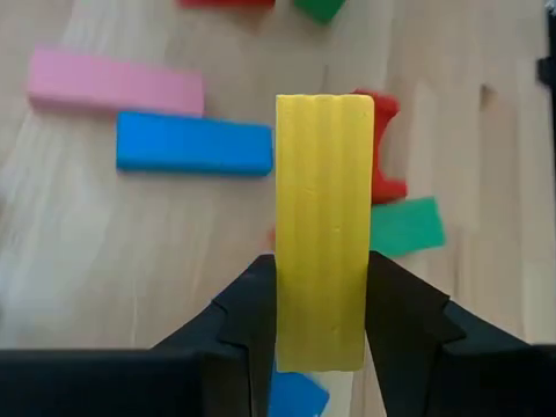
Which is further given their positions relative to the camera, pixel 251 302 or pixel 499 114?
pixel 499 114

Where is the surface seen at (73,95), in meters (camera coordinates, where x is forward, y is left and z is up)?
(0.165, 0.090, 0.050)

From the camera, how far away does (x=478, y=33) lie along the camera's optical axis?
0.327m

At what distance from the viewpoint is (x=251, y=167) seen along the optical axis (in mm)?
192

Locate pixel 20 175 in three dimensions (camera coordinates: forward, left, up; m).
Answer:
(0.161, 0.111, 0.014)

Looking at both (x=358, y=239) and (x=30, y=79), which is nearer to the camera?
(x=358, y=239)

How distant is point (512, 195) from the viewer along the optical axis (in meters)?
0.295

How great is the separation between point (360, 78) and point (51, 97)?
18.5 cm

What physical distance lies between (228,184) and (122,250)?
0.062 metres

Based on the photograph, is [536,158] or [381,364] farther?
[536,158]

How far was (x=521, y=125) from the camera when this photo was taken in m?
0.323

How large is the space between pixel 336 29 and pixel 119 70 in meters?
0.151

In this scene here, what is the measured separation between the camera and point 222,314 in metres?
0.070

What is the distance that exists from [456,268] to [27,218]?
25.0cm

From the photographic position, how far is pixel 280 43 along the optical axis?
234 millimetres

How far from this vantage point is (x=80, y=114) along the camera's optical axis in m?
0.174

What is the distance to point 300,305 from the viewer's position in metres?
0.095

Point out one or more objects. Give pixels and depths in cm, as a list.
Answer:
- yellow block [323, 226]: 9.3 cm
- pink block [114, 85]: 17.3 cm
- pale wood table [57, 266]: 15.9 cm
- green block [407, 226]: 21.5 cm
- blue block [195, 146]: 18.2 cm
- red arch [381, 187]: 20.4 cm
